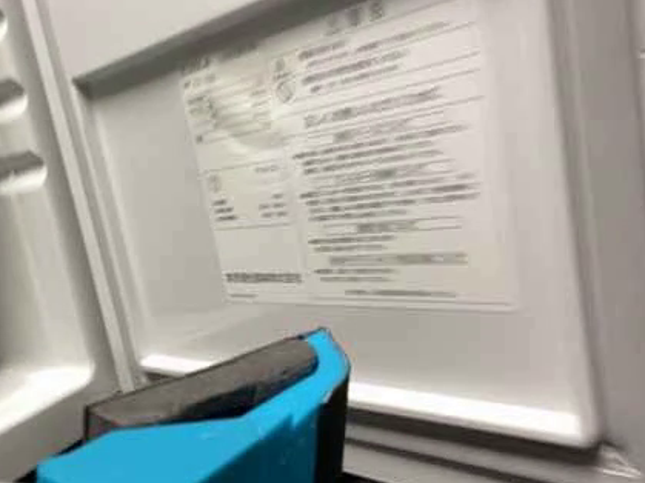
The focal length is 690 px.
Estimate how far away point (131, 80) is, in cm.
37.1
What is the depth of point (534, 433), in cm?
24.9
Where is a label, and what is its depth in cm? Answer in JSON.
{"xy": [348, 163], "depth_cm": 28.8}
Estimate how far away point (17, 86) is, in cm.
42.1
